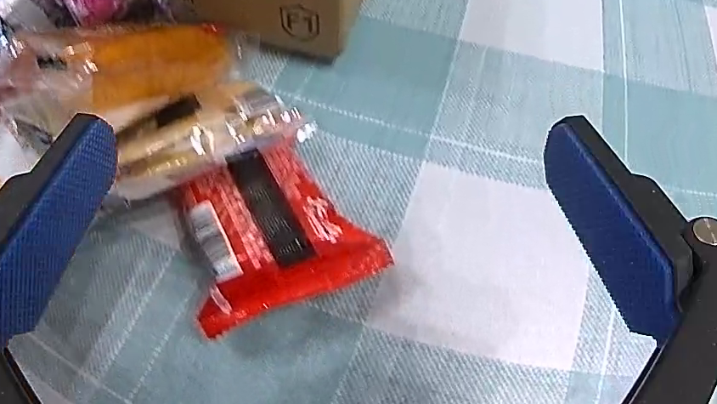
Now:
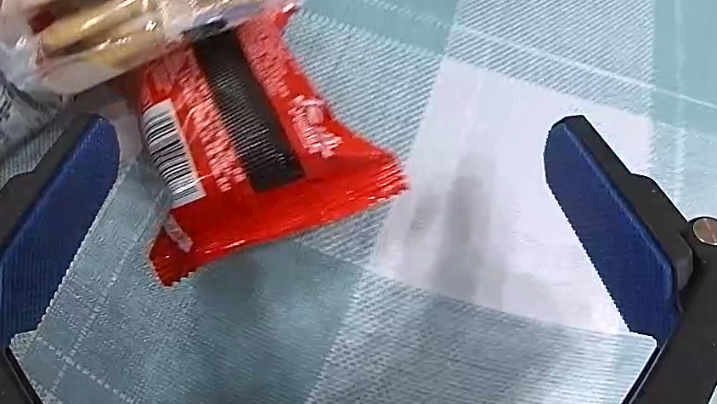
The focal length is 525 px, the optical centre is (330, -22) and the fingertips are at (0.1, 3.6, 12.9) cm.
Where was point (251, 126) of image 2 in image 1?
[274, 220]
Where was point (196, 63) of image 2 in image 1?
[229, 174]
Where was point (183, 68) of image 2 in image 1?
[219, 177]
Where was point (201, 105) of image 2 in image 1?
[235, 205]
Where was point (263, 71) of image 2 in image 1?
[282, 180]
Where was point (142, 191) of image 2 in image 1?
[187, 270]
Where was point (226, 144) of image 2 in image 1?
[256, 233]
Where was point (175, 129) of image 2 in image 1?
[216, 224]
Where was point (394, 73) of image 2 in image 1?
[383, 176]
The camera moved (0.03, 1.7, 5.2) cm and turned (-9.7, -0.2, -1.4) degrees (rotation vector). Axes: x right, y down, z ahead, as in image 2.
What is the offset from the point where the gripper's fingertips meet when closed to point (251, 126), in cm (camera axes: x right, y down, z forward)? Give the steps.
Same point in image 1: (274, 220)
Lens distortion: too large to triangulate
Depth ≈ 14.4 cm
Right of the camera ≈ -2.3 cm
Down from the camera ≈ 4.2 cm
Offset = (right, down, depth) - fingertips = (-2.3, 4.2, 14.4) - (0.1, 3.6, 12.9) = (-2.4, 0.6, 1.5) cm
Is that point where the fingertips would close? maybe
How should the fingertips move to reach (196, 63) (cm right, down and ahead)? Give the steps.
Same point in image 1: (229, 174)
Lens distortion: too large to triangulate
Depth ≈ 15.8 cm
Right of the camera ≈ -4.2 cm
Down from the camera ≈ 2.6 cm
Offset = (right, down, depth) - fingertips = (-4.2, 2.6, 15.8) - (0.1, 3.6, 12.9) = (-4.3, -1.0, 2.9) cm
Is that point where the fingertips would close? no
